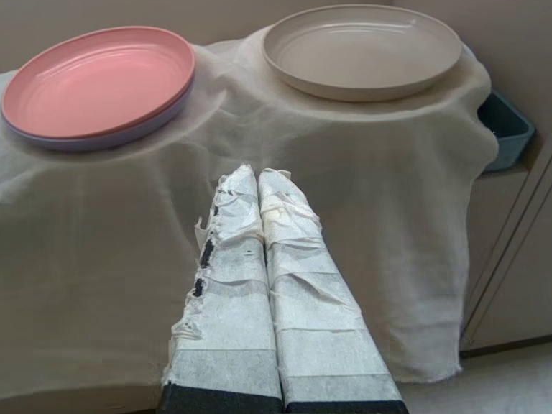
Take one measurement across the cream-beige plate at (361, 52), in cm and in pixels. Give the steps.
Physical size ≈ 19.8 cm
Endpoints: (265, 56), (463, 49)
Size in pixels = √((463 − 265)² + (56 − 49)²) = 198 px
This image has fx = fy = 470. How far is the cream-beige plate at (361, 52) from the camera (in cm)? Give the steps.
Depth = focal length × physical size / size in pixels = 470 × 19.8 / 198 = 47.0 cm
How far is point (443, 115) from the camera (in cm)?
41.0
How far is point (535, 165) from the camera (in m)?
0.464
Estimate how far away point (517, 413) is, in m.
0.696
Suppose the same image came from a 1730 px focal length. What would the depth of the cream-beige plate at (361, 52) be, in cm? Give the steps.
Depth = focal length × physical size / size in pixels = 1730 × 19.8 / 198 = 173.0 cm
